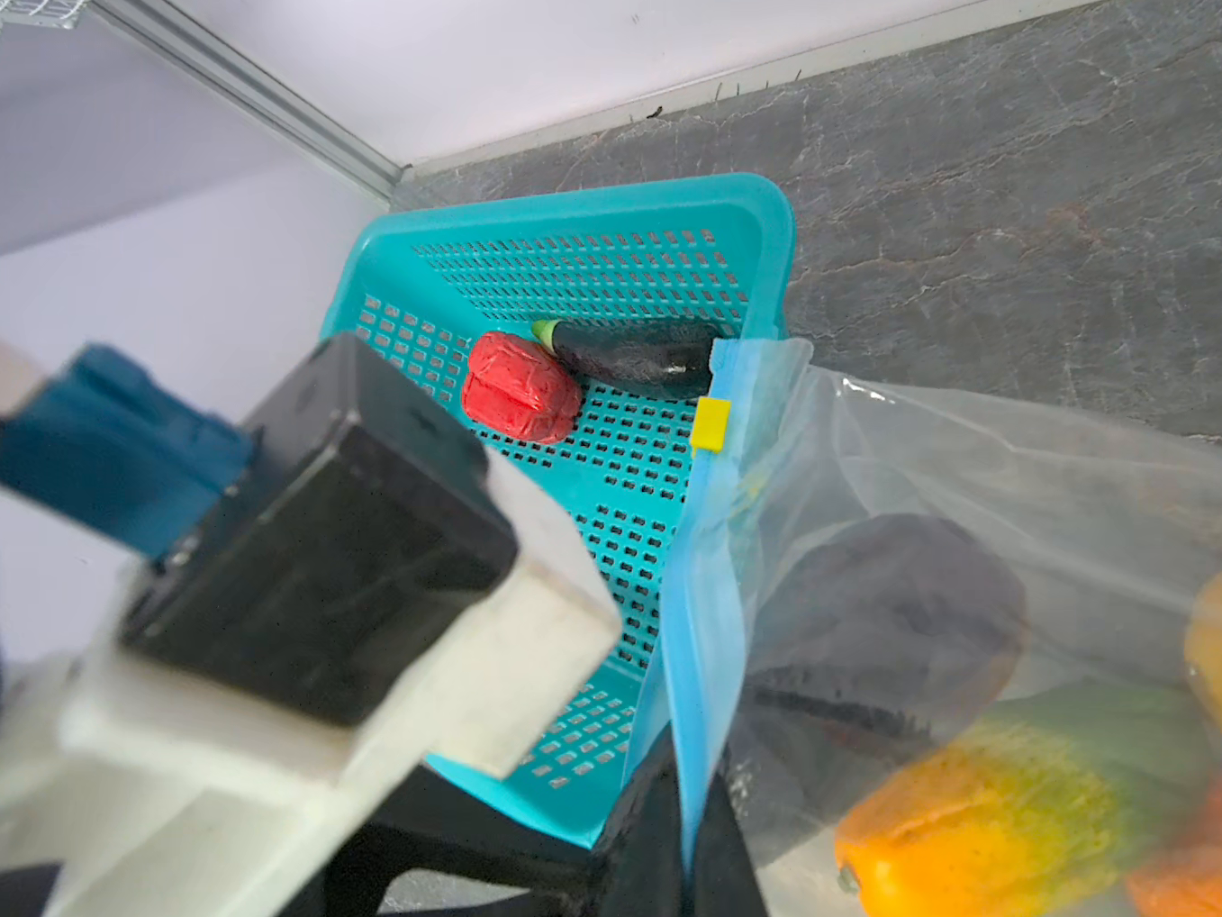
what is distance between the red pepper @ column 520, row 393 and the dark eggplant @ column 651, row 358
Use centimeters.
9.7 cm
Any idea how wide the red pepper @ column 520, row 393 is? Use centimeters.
7.6 cm
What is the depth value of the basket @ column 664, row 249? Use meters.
0.299 m
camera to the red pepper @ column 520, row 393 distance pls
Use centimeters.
38.5 cm
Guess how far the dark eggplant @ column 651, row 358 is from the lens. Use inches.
13.4 in
